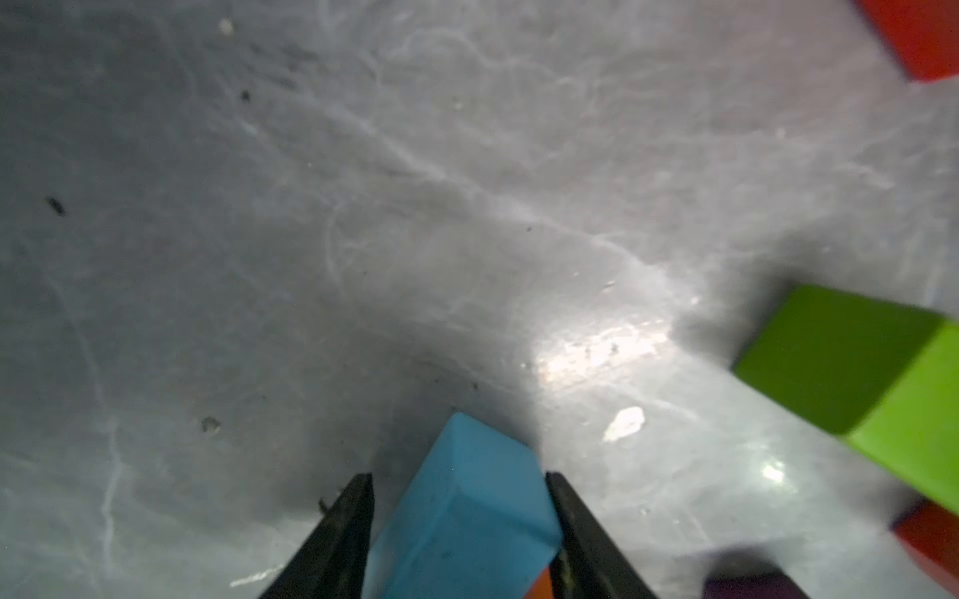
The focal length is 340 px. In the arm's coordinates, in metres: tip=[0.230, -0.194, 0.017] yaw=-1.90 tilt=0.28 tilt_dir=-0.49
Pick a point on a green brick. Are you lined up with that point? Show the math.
Green brick: pixel (850, 358)
Spot straight below the gripper: (469, 473)
Gap right in the picture ≈ 0.083 m
Gap up in the picture ≈ 0.041 m
Picture right, in the arm's axes = (cos(yaw), sin(yaw)) = (cos(-1.90), sin(-1.90)) = (-0.323, -0.946)
Picture up, in the arm's axes = (-sin(yaw), cos(yaw)) = (0.946, -0.323)
Move = gap right × picture right + gap up × picture up = 0.083 × (-0.323, -0.946) + 0.041 × (0.946, -0.323) = (0.012, -0.092) m
Target = tip + move = (0.230, -0.194) + (0.012, -0.092) = (0.242, -0.286) m
Length of the move = √(0.012² + (-0.092)²) = 0.093 m
Lined up (within 0.02 m)? 0.093 ≥ 0.02, so no
